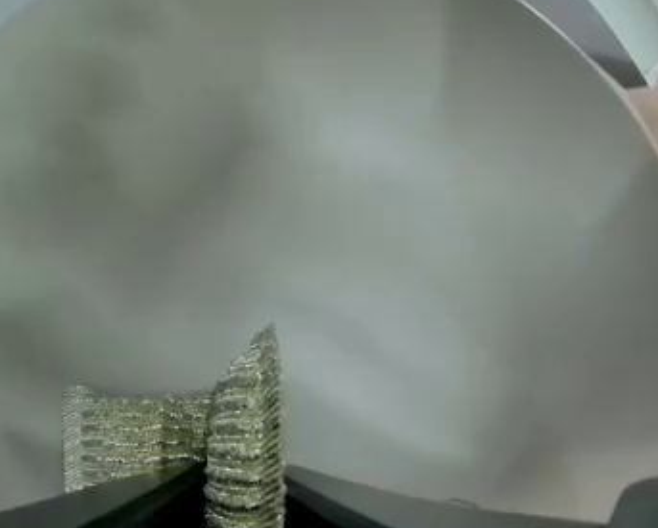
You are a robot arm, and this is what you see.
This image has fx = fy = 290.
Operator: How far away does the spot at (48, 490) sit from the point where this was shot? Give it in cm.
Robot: ~6.2 centimetres
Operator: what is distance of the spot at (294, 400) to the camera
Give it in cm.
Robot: ~11.3 centimetres
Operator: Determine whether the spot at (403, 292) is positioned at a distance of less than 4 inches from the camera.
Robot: no
